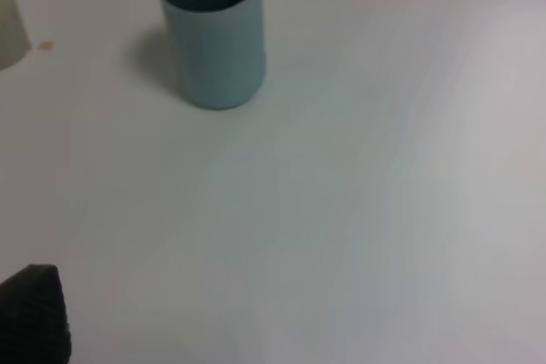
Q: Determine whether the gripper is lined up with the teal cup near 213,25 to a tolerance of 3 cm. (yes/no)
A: No.
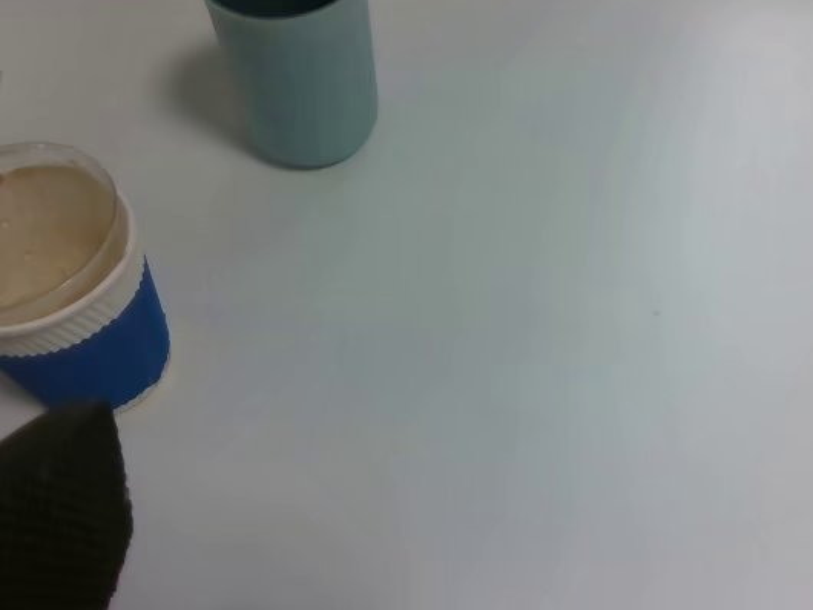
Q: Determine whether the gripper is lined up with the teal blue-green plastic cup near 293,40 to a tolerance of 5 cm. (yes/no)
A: No.
